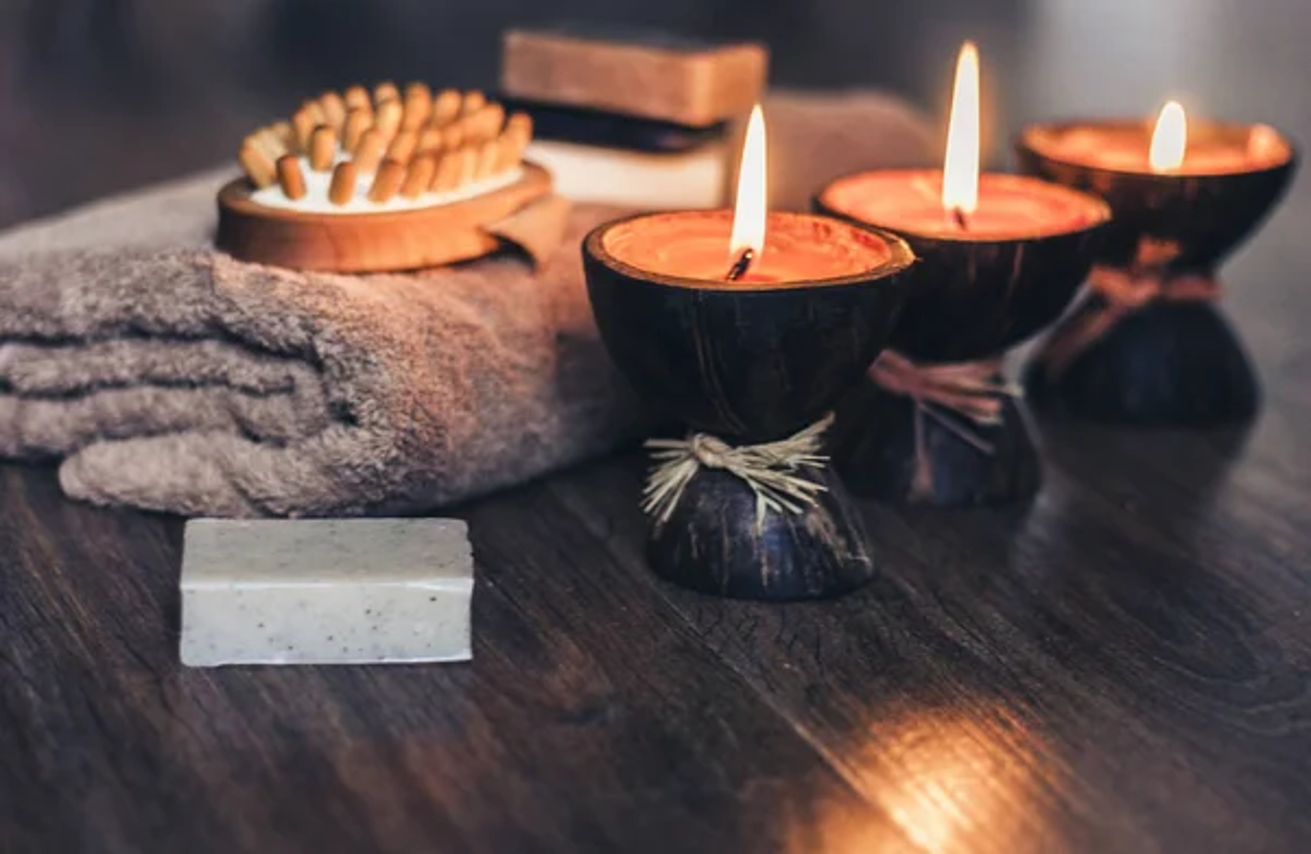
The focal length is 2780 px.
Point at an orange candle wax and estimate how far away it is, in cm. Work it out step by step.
Position in the image: (770, 267)
Opposite edges: (604, 245), (892, 256)
Size in the image = √((892 - 604)² + (256 - 245)²) = 288 px
Physical size ≈ 9.0 cm
Distance = focal length × physical size / size in the image = 2780 × 9.0 / 288 = 86.9 cm
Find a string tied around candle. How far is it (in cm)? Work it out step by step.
Position in the image: (741, 464)
Opposite edges: (647, 477), (827, 464)
Size in the image = √((827 - 647)² + (477 - 464)²) = 180 px
Physical size ≈ 5.5 cm
Distance = focal length × physical size / size in the image = 2780 × 5.5 / 180 = 84.9 cm
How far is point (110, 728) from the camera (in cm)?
76.0
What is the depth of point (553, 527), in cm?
89.3
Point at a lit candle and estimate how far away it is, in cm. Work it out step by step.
Position in the image: (746, 381)
Opposite edges: (754, 114), (763, 595)
Size in the image = √((763 - 754)² + (595 - 114)²) = 481 px
Physical size ≈ 14.6 cm
Distance = focal length × physical size / size in the image = 2780 × 14.6 / 481 = 84.4 cm
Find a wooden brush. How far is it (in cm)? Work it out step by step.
Position in the image: (387, 143)
Opposite edges: (239, 153), (532, 132)
Size in the image = √((532 - 239)² + (153 - 132)²) = 294 px
Physical size ≈ 9.6 cm
Distance = focal length × physical size / size in the image = 2780 × 9.6 / 294 = 90.8 cm
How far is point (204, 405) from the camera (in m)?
0.883
